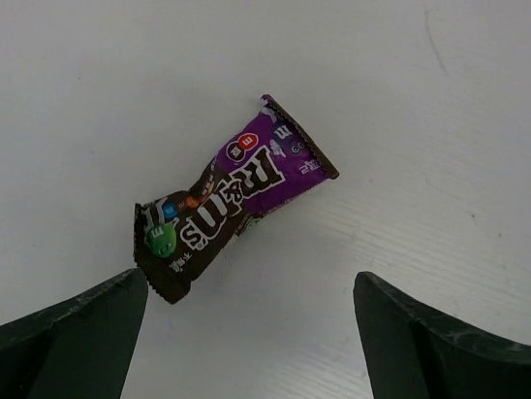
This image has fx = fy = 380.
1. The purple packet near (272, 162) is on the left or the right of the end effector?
right
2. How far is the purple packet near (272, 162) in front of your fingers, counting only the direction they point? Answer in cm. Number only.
8.1
